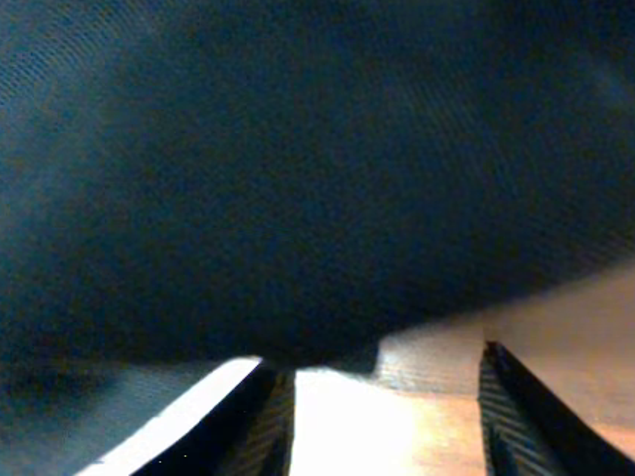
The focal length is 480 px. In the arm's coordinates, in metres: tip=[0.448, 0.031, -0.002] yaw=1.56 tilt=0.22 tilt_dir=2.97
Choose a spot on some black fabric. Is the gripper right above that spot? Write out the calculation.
Black fabric: pixel (278, 150)
Spot straight below the gripper: (381, 357)
Error right in the picture: about -0.021 m
Error up in the picture: about 0.044 m
Picture right, in the arm's axes = (cos(yaw), sin(yaw)) = (cos(1.56), sin(1.56)) = (0.011, 1.000)
Picture up, in the arm's axes = (-sin(yaw), cos(yaw)) = (-1.000, 0.011)
Move = error right * picture right + error up * picture up = -0.021 * (0.011, 1.000) + 0.044 * (-1.000, 0.011) = (-0.044, -0.021) m
New position = tip + move = (0.448, 0.031) + (-0.044, -0.021) = (0.404, 0.010) m
Distance to move = sqrt((-0.044)^2 + (-0.021)^2) = 0.049 m
Lined up (within 0.02 m)? 0.049 >= 0.02, so no
